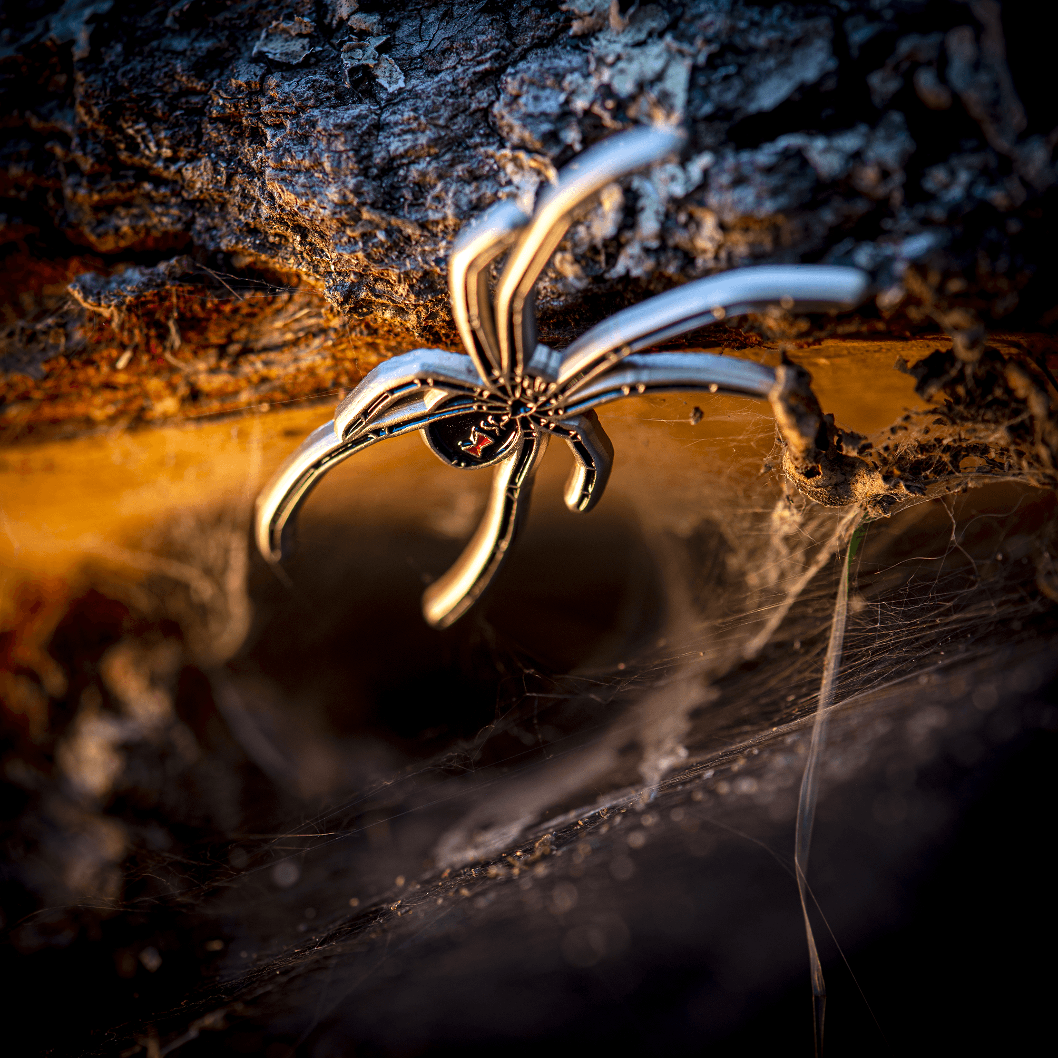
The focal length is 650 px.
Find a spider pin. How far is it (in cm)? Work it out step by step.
Pixel: (540, 376)
Opposite edges: (260, 546), (840, 267)
Span in pixels = √((840 - 260)² + (546 - 267)²) = 644 px
Physical span ≈ 4.8 cm
Depth = focal length · physical span / span in pixels = 650 · 4.8 / 644 = 4.8 cm
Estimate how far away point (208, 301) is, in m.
0.06
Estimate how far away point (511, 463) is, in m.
0.06
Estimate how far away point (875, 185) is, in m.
0.04
